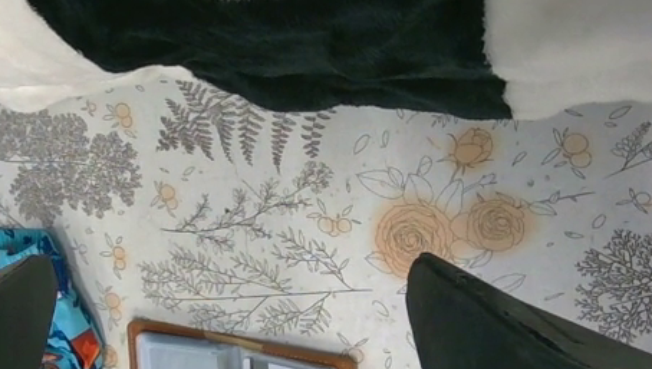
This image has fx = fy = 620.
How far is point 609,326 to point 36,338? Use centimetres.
Estimated: 27.0 centimetres.
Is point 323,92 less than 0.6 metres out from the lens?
yes
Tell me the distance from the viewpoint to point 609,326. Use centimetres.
Approximately 31.3 centimetres.
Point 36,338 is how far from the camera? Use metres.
I'd say 0.128 metres.
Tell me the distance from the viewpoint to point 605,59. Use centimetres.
It's about 19.2 centimetres away.
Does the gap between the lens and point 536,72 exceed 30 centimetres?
no
